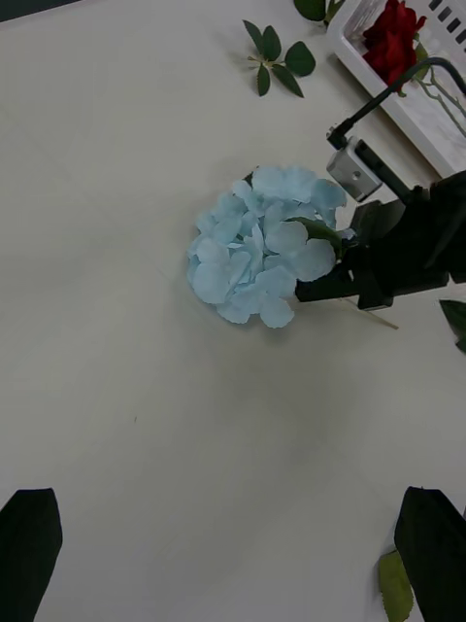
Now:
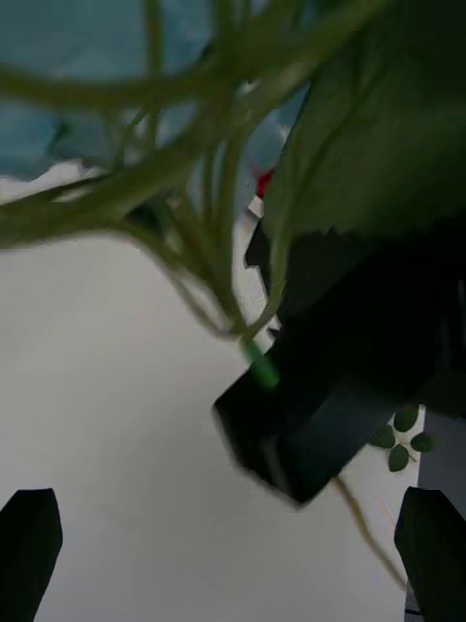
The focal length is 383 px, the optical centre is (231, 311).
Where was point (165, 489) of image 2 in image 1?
[276, 337]
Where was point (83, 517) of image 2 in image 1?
[209, 341]
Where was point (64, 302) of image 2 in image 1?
[198, 155]
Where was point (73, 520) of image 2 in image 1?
[201, 341]
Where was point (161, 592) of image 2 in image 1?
[268, 417]
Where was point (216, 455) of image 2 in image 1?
[321, 321]
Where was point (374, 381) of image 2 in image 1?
on the gripper
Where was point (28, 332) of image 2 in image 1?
[167, 175]
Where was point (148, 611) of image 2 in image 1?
[256, 428]
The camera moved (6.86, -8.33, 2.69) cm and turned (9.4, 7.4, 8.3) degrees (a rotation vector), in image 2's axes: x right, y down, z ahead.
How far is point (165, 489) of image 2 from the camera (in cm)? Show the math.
In image 1: (276, 337)
Lens distortion: small
With the camera's turn undone = (276, 337) rotated by (-9.4, -7.4, -8.3) degrees = (235, 397)
Disparity in y = 397 − 489 = -92 px
Pixels from centre = 397 − 311 = 86 px
Depth = (focal length × move down − pixels from centre × move ahead) / disparity = (383 × (-8.33) − 86 × 2.69) / (-92) = (-3190.39 − 231.34) / (-92) = -3421.73 / (-92) = 37.2 cm
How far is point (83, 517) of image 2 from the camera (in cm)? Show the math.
In image 1: (209, 341)
Lens distortion: small
With the camera's turn undone = (209, 341) rotated by (-9.4, -7.4, -8.3) degrees = (167, 413)
Disparity in y = 413 − 517 = -104 px
Pixels from centre = 413 − 311 = 102 px
Depth = (focal length × move down − pixels from centre × move ahead) / disparity = (383 × (-8.33) − 102 × 2.69) / (-104) = (-3190.39 − 274.38) / (-104) = -3464.77 / (-104) = 33.3 cm
